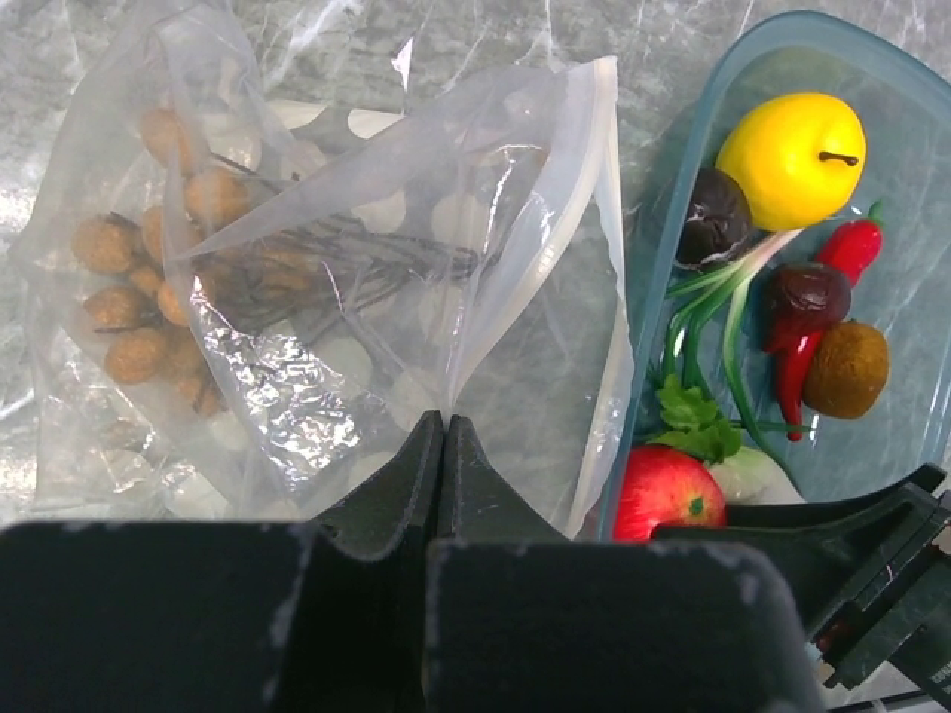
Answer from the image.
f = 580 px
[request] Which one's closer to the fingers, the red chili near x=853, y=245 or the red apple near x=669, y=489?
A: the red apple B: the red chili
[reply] A
